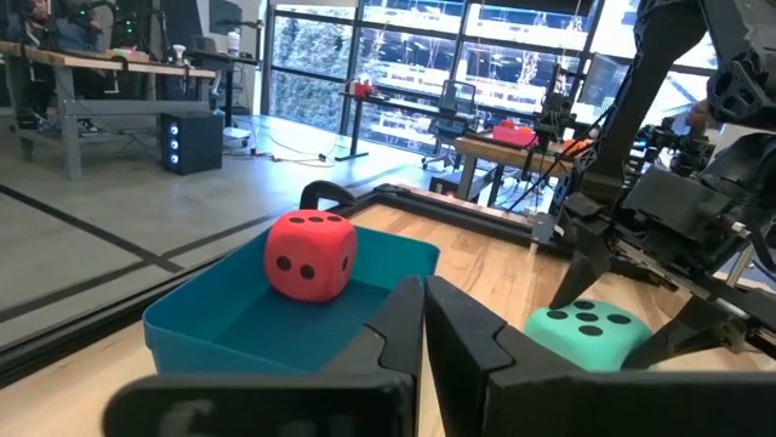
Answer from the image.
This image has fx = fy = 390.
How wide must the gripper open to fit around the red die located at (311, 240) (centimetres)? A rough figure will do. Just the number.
10
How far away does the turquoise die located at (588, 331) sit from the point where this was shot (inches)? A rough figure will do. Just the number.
12
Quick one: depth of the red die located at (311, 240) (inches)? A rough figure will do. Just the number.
16
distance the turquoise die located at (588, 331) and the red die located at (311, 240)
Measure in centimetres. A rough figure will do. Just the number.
26
